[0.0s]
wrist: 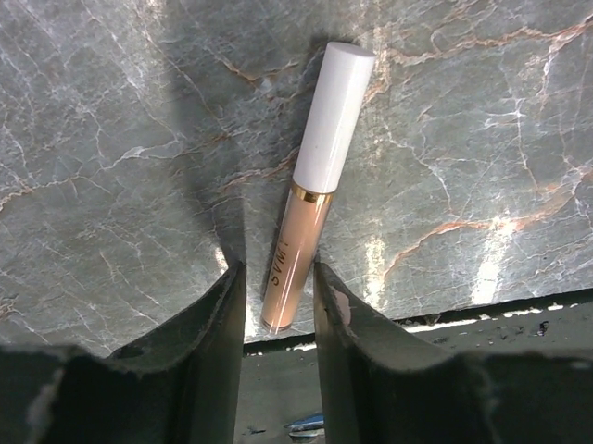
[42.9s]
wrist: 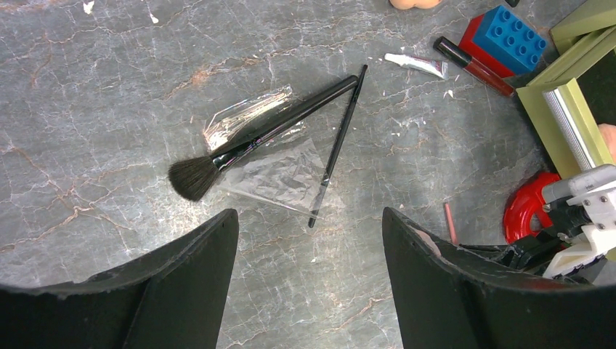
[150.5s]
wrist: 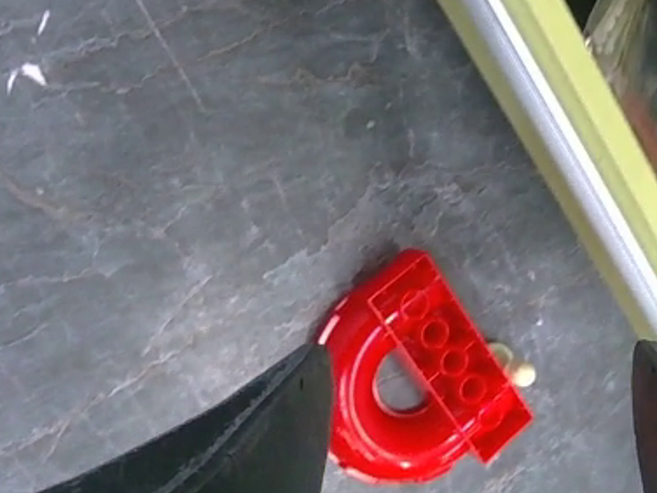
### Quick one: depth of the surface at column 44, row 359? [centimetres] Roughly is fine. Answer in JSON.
{"value_cm": 28}

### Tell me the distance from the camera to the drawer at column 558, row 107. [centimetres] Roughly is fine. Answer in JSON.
{"value_cm": 21}

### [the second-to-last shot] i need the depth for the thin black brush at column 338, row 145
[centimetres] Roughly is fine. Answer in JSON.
{"value_cm": 30}

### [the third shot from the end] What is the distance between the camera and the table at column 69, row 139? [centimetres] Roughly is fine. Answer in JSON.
{"value_cm": 11}

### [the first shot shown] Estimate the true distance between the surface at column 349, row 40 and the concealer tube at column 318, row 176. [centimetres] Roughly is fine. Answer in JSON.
{"value_cm": 4}

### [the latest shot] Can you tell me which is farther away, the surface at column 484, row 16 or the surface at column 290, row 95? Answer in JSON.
{"value": "surface at column 290, row 95"}

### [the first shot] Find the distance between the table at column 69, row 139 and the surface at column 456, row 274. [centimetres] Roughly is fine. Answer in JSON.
{"value_cm": 15}

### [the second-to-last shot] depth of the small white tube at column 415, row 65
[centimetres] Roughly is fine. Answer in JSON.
{"value_cm": 31}

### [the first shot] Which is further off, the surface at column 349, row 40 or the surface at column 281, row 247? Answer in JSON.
{"value": "surface at column 281, row 247"}

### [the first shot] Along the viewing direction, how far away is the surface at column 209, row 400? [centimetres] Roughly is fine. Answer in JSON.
{"value_cm": 7}

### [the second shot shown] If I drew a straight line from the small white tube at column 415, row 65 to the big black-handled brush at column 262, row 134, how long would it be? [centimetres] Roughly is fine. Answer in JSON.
{"value_cm": 16}

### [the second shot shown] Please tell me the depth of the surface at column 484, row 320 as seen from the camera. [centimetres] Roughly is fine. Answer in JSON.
{"value_cm": 6}

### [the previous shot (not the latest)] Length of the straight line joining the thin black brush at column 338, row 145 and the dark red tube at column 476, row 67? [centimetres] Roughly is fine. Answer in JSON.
{"value_cm": 16}

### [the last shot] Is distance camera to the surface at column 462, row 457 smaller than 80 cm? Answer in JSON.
{"value": true}

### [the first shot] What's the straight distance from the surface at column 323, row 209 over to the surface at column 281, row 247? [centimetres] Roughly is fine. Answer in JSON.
{"value_cm": 2}

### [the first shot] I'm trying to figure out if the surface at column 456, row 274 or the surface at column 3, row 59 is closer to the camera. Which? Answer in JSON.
{"value": "surface at column 3, row 59"}

